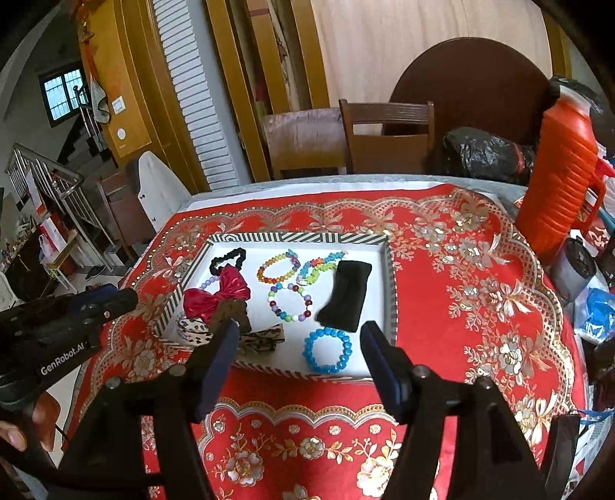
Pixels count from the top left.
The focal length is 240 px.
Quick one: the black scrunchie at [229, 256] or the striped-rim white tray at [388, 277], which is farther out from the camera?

black scrunchie

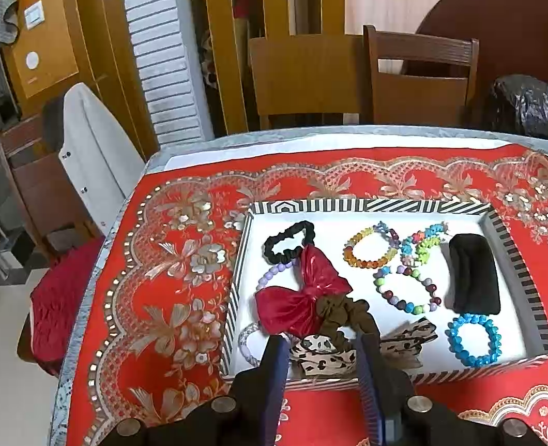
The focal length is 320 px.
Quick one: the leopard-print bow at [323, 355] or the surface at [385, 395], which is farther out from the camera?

leopard-print bow at [323, 355]

